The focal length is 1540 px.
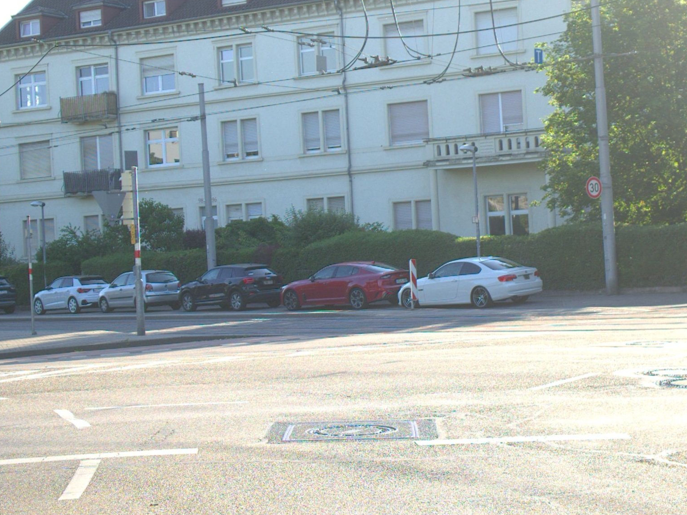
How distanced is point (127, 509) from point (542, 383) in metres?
7.23

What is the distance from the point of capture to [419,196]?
68.1m

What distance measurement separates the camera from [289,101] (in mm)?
71258

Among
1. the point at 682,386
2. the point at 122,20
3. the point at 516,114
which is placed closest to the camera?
the point at 682,386

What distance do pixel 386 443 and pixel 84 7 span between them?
68.1 metres

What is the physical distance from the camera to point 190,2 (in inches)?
2947

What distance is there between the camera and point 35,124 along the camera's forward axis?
3093 inches

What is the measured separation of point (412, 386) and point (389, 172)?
53484 millimetres

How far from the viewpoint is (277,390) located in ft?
51.2

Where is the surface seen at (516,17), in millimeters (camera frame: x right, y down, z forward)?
(7388, -10165, 65803)

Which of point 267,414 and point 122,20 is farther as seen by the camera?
point 122,20

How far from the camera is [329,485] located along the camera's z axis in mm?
9454

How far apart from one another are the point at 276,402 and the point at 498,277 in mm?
28386

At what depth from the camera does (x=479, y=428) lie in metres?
12.0

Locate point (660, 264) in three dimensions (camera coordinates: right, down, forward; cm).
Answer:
(862, 19, 4210)

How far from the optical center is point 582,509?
854 centimetres

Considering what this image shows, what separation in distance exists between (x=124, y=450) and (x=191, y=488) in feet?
5.85

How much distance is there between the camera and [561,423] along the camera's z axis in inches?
481

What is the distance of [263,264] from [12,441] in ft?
128

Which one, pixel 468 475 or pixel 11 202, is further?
pixel 11 202

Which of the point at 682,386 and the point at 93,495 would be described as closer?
the point at 93,495

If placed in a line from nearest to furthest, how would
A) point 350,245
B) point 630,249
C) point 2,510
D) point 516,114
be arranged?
point 2,510, point 630,249, point 350,245, point 516,114

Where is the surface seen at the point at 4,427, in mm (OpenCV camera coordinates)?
(-2881, 1440, 13105)
